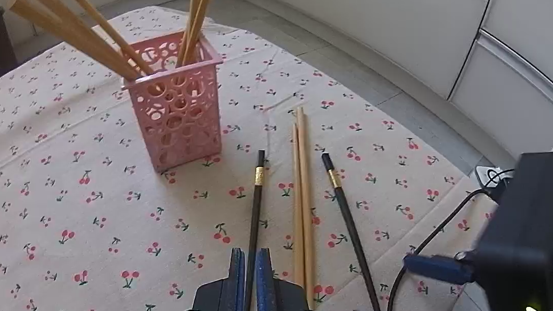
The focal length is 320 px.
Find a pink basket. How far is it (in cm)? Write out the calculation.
Location: (175, 105)
Opposite edges: (134, 111), (217, 84)
Size in the image = sqrt((217 - 134)^2 + (111 - 84)^2) = 87 px
True size ≈ 6.9 cm
Distance from the camera = focal length * true size / size in the image = 320 * 6.9 / 87 = 25.4 cm
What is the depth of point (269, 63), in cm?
40.0
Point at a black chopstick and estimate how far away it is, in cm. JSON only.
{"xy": [326, 158], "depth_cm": 29.3}
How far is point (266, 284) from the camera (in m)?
0.096
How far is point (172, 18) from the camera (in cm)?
48.1
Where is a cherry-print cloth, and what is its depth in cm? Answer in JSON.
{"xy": [45, 234], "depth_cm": 24.1}
